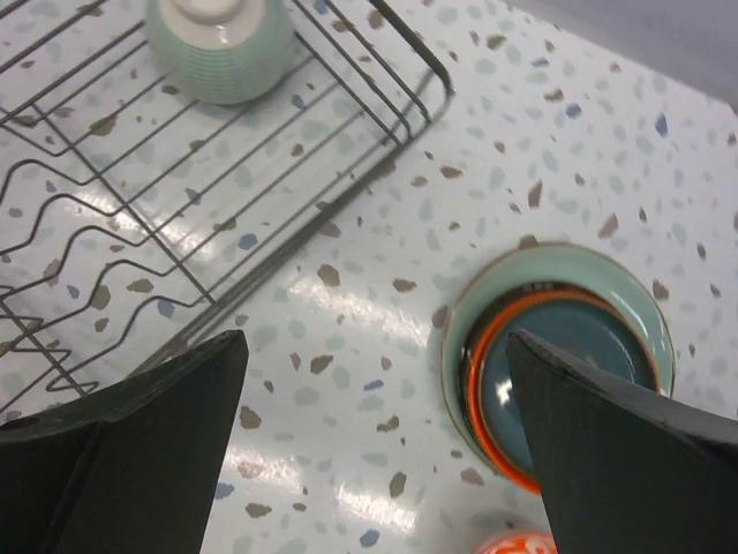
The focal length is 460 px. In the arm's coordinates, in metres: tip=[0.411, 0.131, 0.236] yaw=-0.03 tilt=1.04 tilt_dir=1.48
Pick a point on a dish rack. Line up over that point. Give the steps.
Dish rack: at (152, 204)
Spot straight below the gripper: (345, 351)
Offset right in the picture ≈ -0.155 m
Offset up in the picture ≈ 0.113 m
Picture right, in the arm's axes = (cos(yaw), sin(yaw)) = (cos(-0.03), sin(-0.03)) = (1.000, -0.030)
Picture up, in the arm's axes = (-sin(yaw), cos(yaw)) = (0.030, 1.000)
Move = offset right × picture right + offset up × picture up = -0.155 × (1.000, -0.030) + 0.113 × (0.030, 1.000) = (-0.152, 0.118) m
Goal = tip + move = (0.411, 0.131) + (-0.152, 0.118) = (0.259, 0.249) m
Distance to move = √((-0.152)² + 0.118²) = 0.192 m
Already lined up (within 0.02 m)? 0.192 ≥ 0.02, so no
